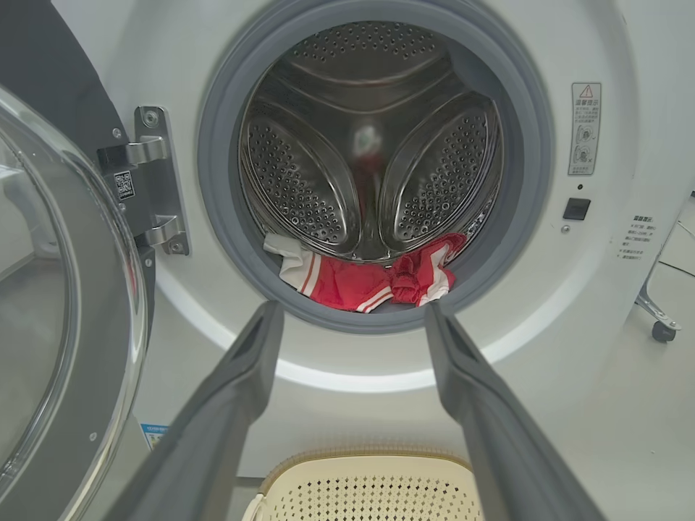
Q: What's the depth of point (190, 136) in this frame? (in centimetres)
A: Approximately 32.4 centimetres
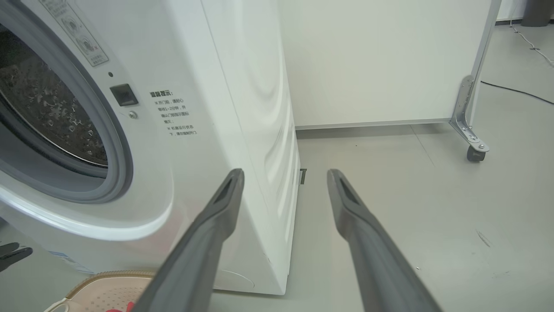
Q: What's the depth of point (161, 200) in this frame? (in centimetres)
A: Approximately 31.6 centimetres
